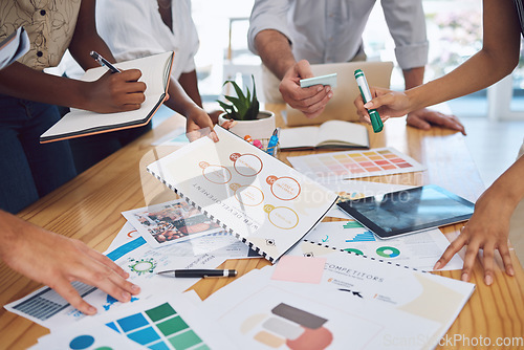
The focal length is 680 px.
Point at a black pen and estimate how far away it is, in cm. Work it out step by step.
Pixel: (198, 272)
Endpoints: (156, 274), (236, 272)
Size in the image = sqrt((236 - 156)^2 + (274 - 272)^2) = 80 px
Actual size ≈ 13.0 cm
Distance = focal length * actual size / size in the image = 680 * 13.0 / 80 = 110.5 cm
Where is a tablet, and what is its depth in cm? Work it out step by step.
Pixel: (409, 211)
Endpoints: (342, 209), (474, 205)
Size in the image = sqrt((474 - 342)^2 + (209 - 205)^2) = 132 px
Actual size ≈ 24.9 cm
Distance = focal length * actual size / size in the image = 680 * 24.9 / 132 = 128.3 cm
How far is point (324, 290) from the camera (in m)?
1.048
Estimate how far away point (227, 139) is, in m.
1.299
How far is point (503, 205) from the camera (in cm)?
116.0
